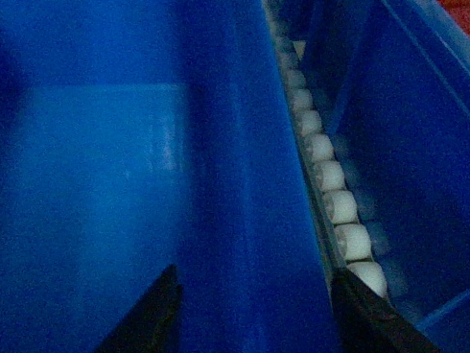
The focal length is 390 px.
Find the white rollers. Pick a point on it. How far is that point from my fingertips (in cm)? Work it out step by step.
Where the fingertips would meet: pixel (257, 275), depth ≈ 10.1 cm
White rollers: pixel (332, 192), depth ≈ 34.2 cm
Ahead = object depth - fingertip depth = 34.2 - 10.1 = 24.1 cm
Right of the fingertips ≈ 8.8 cm
Down from the fingertips ≈ -2.0 cm
Straight-line distance = √(ahead² + right² + down²) = √(24.1² + 8.8² + (-2.0)²) = 25.7 cm
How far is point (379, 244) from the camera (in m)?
0.303
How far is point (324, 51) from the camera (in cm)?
39.2
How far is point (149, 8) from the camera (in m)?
0.274
